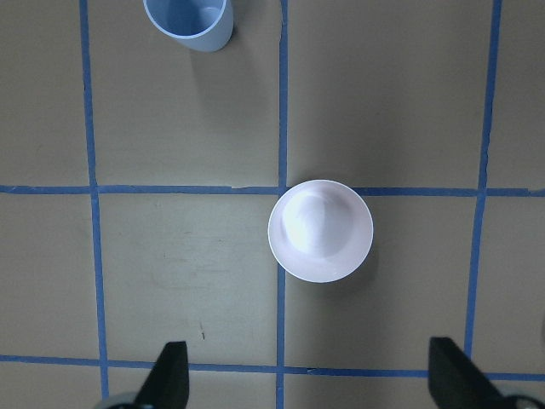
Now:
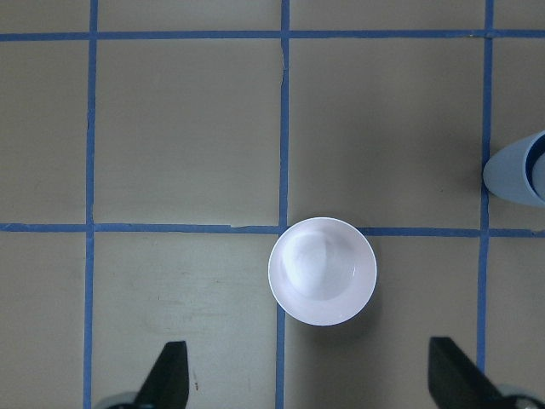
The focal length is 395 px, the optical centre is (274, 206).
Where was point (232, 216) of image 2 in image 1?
[233, 177]
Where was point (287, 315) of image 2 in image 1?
[286, 272]
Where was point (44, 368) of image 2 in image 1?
[61, 320]
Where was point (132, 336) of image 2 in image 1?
[141, 292]
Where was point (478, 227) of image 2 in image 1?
[475, 187]
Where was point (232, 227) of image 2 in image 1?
[233, 188]
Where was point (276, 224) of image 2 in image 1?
[276, 185]
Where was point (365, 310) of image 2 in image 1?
[360, 269]
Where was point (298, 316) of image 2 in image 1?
[297, 274]
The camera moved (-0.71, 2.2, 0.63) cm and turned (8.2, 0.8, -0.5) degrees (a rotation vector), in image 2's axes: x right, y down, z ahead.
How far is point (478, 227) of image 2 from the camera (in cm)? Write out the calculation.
Match in image 1: (475, 187)
Lens distortion: small
Without the rotation = (475, 187) rotated by (-8.2, -0.8, 0.5) degrees = (469, 245)
Shift in y = 245 - 227 = 18 px
Pixels from centre = 245 - 206 = 39 px
Depth = (focal length * move down - pixels from centre * move ahead) / shift = (395 * 2.2 - 39 * 0.63) / 18 = (869 - 24.57) / 18 = 844.43 / 18 = 46.9 cm
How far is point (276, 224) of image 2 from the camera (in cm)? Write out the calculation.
Match in image 1: (276, 185)
Lens distortion: small
Without the rotation = (276, 185) rotated by (-8.2, -0.8, 0.5) degrees = (270, 242)
Shift in y = 242 - 224 = 18 px
Pixels from centre = 242 - 206 = 36 px
Depth = (focal length * move down - pixels from centre * move ahead) / shift = (395 * 2.2 - 36 * 0.63) / 18 = (869 - 22.68) / 18 = 846.32 / 18 = 47.0 cm
